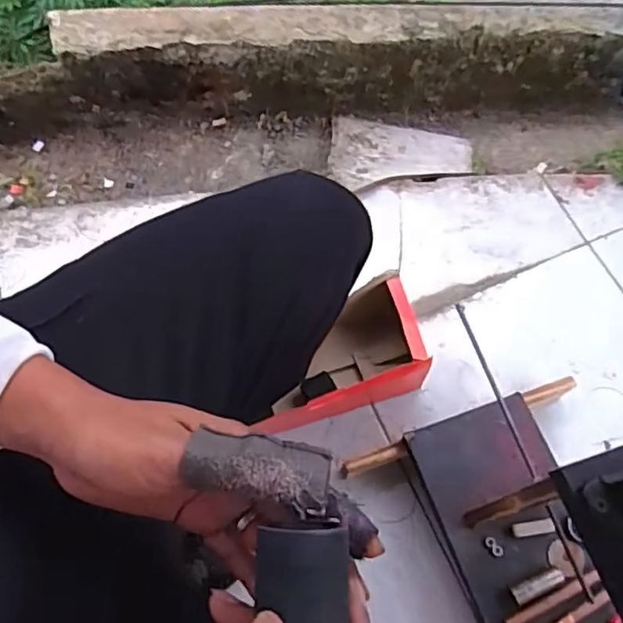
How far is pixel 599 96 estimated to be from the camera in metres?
1.011

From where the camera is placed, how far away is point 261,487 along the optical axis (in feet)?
0.919

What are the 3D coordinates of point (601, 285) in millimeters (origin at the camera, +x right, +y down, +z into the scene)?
(416, -38, 859)

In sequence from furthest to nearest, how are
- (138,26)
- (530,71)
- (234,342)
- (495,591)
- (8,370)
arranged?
(530,71) → (138,26) → (495,591) → (234,342) → (8,370)

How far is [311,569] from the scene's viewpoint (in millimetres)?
265

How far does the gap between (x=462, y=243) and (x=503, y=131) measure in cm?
27.8

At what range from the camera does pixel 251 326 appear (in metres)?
0.522

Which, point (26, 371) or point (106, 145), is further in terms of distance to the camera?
point (106, 145)

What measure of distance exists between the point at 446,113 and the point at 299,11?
0.973ft

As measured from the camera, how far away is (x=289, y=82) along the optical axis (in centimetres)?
93.6

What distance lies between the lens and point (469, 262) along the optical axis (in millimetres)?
865

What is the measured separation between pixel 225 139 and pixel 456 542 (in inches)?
27.46

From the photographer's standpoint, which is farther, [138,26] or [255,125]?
[255,125]

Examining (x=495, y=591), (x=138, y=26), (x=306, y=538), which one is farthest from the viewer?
(x=138, y=26)

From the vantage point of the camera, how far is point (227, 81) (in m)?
0.921

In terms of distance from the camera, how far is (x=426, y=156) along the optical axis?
0.951 metres

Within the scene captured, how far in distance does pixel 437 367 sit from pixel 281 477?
22.23 inches

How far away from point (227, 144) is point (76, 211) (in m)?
0.263

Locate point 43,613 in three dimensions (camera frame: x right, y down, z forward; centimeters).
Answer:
(-20.1, 22.6, 44.9)

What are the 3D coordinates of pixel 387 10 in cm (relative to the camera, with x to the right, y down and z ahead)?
(11.4, -45.5, 90.6)

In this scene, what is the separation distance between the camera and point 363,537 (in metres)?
0.301

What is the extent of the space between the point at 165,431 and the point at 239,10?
2.548ft

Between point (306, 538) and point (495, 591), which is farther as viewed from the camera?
point (495, 591)
